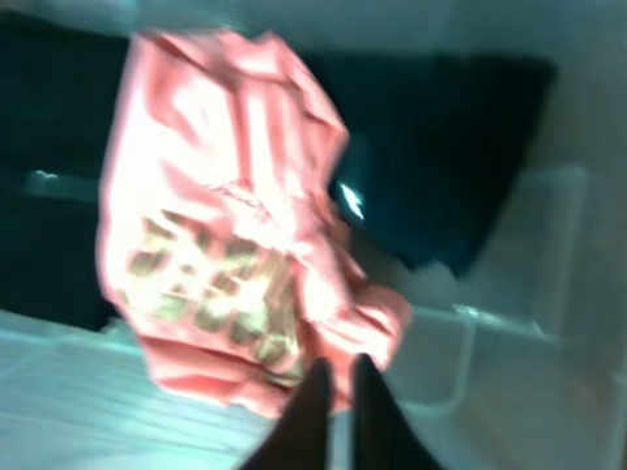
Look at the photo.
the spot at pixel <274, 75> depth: 23cm
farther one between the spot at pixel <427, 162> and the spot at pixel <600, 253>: the spot at pixel <600, 253>
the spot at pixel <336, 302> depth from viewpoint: 23cm
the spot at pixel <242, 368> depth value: 24cm
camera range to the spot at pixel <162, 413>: 30cm
